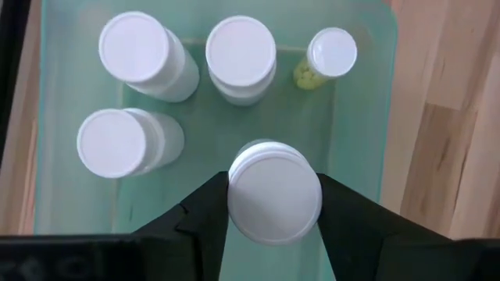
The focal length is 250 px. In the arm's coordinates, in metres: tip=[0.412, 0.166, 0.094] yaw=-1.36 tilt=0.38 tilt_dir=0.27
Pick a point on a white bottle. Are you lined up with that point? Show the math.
White bottle: pixel (130, 137)
Spot straight below the gripper: (275, 187)
Error right in the image ≈ -0.072 m
Error up in the image ≈ 0.023 m
Image right, in the arm's axes = (cos(yaw), sin(yaw)) = (cos(-1.36), sin(-1.36)) = (0.209, -0.978)
Image up, in the arm's axes = (-sin(yaw), cos(yaw)) = (0.978, 0.209)
Move = error right × image right + error up × image up = -0.072 × (0.209, -0.978) + 0.023 × (0.978, 0.209) = (0.007, 0.075) m
Goal = tip + move = (0.412, 0.166) + (0.007, 0.075) = (0.419, 0.241) m
Distance to move = √(0.007² + 0.075²) = 0.075 m
Lined up (within 0.02 m)? 0.075 ≥ 0.02, so no
